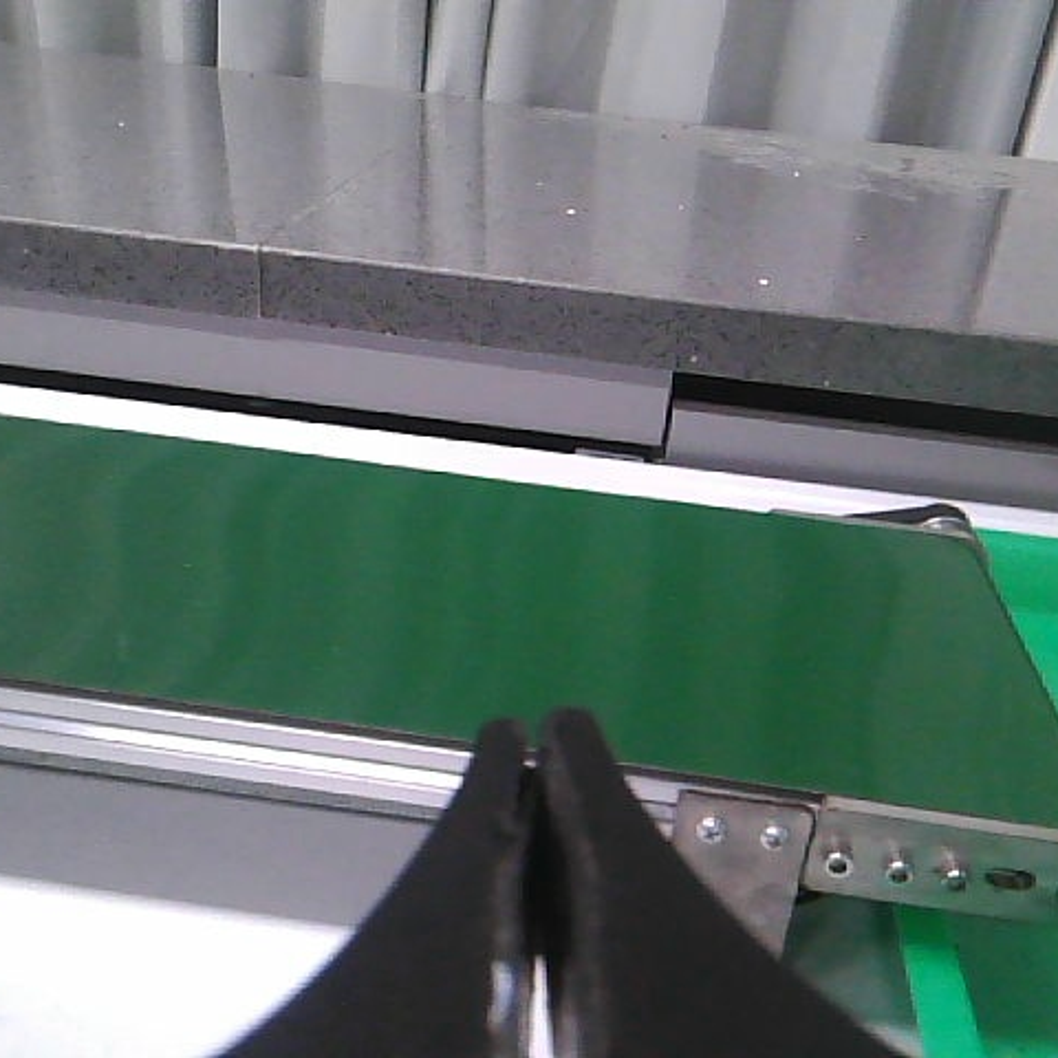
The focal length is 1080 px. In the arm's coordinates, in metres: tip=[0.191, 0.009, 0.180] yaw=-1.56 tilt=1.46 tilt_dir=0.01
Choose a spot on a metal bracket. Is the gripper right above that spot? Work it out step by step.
Metal bracket: at (748, 847)
Spot straight below the gripper: below the picture
Error right in the picture ≈ 0.057 m
Error up in the picture ≈ 0.119 m
Picture right, in the arm's axes = (cos(yaw), sin(yaw)) = (cos(-1.56), sin(-1.56)) = (0.011, -1.000)
Picture up, in the arm's axes = (-sin(yaw), cos(yaw)) = (1.000, 0.011)
Move = error right * picture right + error up * picture up = 0.057 * (0.011, -1.000) + 0.119 * (1.000, 0.011) = (0.120, -0.056) m
Goal = tip + move = (0.191, 0.009) + (0.120, -0.056) = (0.311, -0.047) m
Distance to move = sqrt(0.120^2 + (-0.056)^2) = 0.132 m
Lined up (within 0.02 m)? 0.132 >= 0.02, so no
